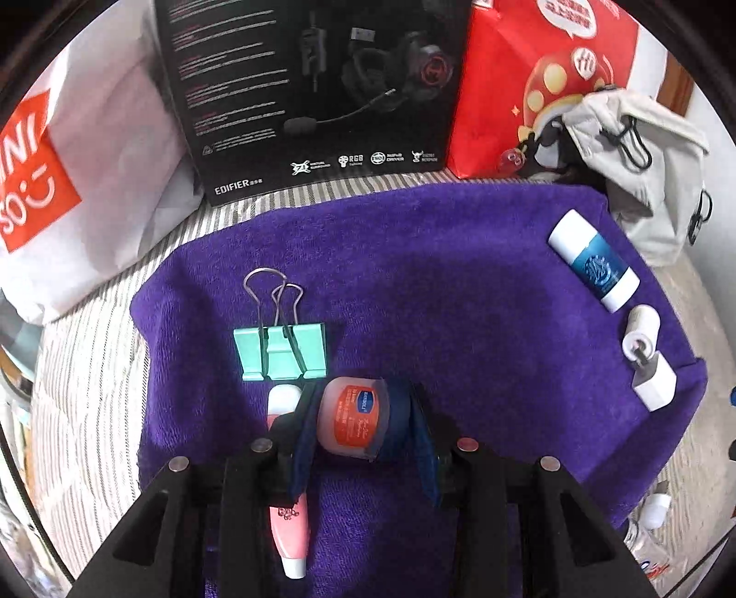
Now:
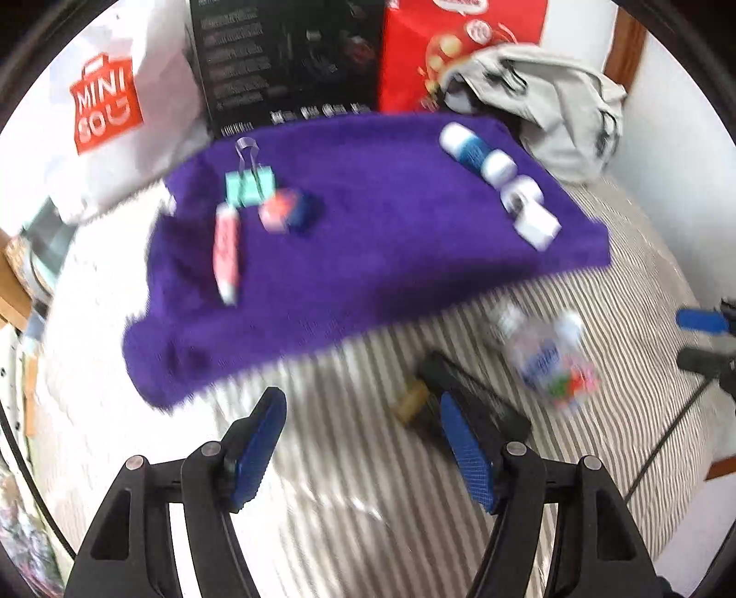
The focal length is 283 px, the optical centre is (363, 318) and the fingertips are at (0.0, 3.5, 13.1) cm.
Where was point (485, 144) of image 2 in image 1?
[612, 253]
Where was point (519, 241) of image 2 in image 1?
[634, 405]
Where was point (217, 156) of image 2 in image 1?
[210, 266]
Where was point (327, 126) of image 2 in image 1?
[397, 208]
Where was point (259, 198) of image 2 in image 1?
[298, 370]
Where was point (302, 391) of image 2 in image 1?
out of view
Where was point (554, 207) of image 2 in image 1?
[664, 341]
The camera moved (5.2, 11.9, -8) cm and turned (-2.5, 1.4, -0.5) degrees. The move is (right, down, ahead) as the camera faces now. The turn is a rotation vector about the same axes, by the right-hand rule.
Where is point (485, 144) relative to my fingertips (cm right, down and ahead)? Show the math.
In image 1: (612, 253)
Lens distortion: too large to triangulate
Estimated depth: about 21.9 cm
Right of the camera: about 11.9 cm
Down from the camera: about -17.0 cm
From the fingertips = (right, down, depth) - fingertips = (11.9, -17.0, 21.9) - (0.0, 3.5, 13.1) = (11.9, -20.5, 8.8) cm
Between the fingers? no
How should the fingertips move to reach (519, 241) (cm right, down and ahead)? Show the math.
In image 1: (634, 405)
Lens distortion: too large to triangulate
Estimated depth: about 20.4 cm
Right of the camera: about 13.0 cm
Down from the camera: about -6.5 cm
From the fingertips = (right, down, depth) - fingertips = (13.0, -6.5, 20.4) - (0.0, 3.5, 13.1) = (13.0, -10.0, 7.3) cm
Between the fingers? no
